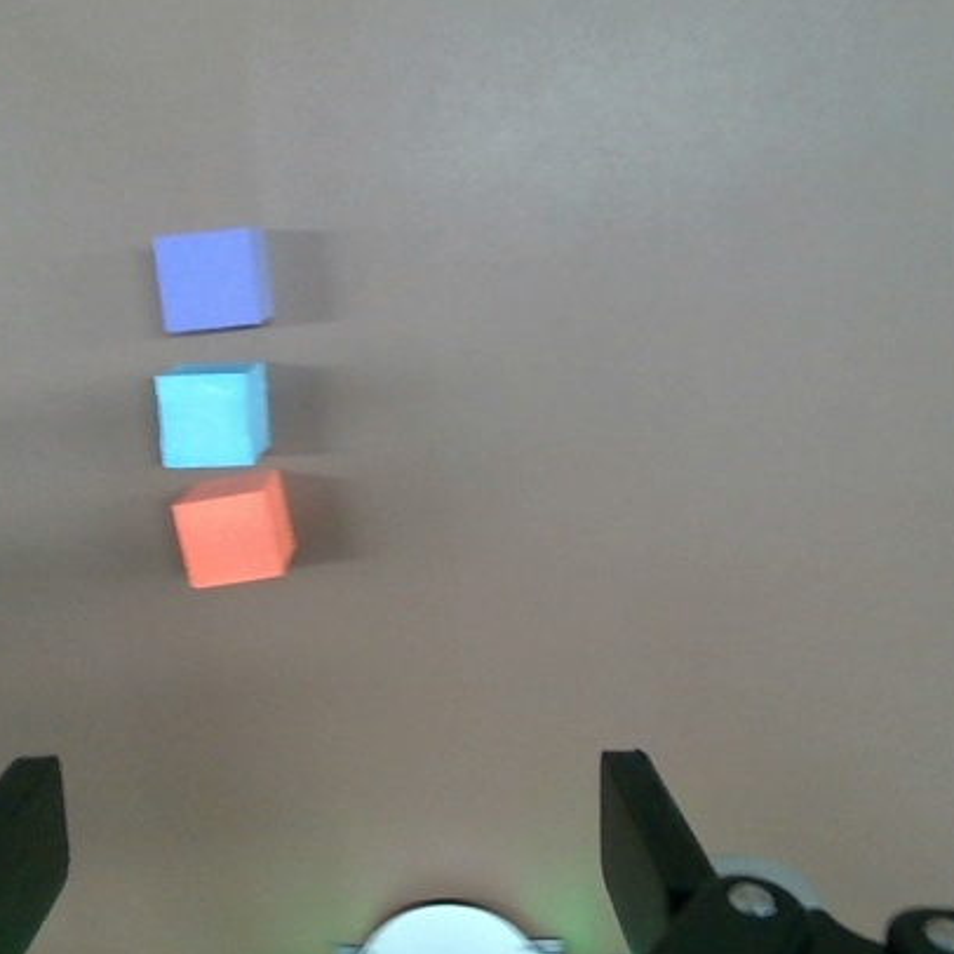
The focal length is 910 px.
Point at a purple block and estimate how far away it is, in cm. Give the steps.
Location: (210, 280)
Edges: (159, 287), (268, 274)
Span in pixels = √((268 - 159)² + (287 - 274)²) = 110 px
True span ≈ 6.9 cm
Depth = focal length × true span / span in pixels = 910 × 6.9 / 110 = 57.1 cm
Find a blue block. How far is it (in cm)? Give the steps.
Location: (210, 417)
Edges: (158, 421), (268, 414)
Span in pixels = √((268 - 158)² + (421 - 414)²) = 110 px
True span ≈ 7.2 cm
Depth = focal length × true span / span in pixels = 910 × 7.2 / 110 = 59.6 cm
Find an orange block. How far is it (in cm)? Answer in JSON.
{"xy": [233, 527], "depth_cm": 60.6}
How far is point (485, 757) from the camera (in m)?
0.703
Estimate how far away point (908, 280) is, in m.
0.607
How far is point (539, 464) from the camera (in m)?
0.648
